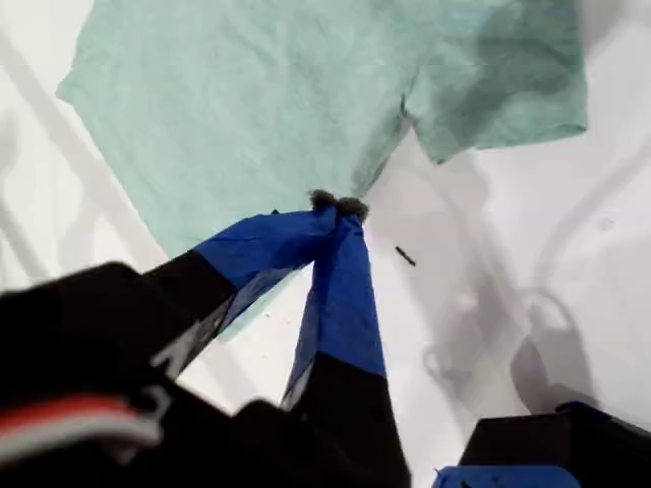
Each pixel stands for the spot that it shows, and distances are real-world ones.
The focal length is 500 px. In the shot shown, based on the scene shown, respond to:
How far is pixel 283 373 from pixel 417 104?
0.203 meters

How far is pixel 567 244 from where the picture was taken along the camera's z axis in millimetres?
236

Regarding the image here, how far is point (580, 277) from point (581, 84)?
0.087 metres

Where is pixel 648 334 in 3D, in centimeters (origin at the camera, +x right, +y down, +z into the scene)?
(14.8, 4.1, 22.7)

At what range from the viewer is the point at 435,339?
0.285 metres

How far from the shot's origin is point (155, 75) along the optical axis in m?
0.364

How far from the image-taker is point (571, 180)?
0.749 feet

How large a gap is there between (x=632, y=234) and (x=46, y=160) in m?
0.453

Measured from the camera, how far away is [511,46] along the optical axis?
0.753 ft

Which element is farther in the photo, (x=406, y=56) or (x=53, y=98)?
(x=53, y=98)

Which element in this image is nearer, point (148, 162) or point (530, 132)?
point (530, 132)

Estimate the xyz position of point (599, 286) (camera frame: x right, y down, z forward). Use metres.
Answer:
(0.129, 0.019, 0.233)

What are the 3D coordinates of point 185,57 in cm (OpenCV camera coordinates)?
(-9.2, -12.7, 34.1)

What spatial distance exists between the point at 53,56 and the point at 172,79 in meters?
0.143

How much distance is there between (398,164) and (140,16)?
0.220 metres

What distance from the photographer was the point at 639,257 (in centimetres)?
22.1

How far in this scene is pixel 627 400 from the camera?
240 millimetres

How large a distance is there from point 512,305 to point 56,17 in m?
0.408

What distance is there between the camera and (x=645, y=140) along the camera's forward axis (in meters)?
0.209

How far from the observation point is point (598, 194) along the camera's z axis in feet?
0.734
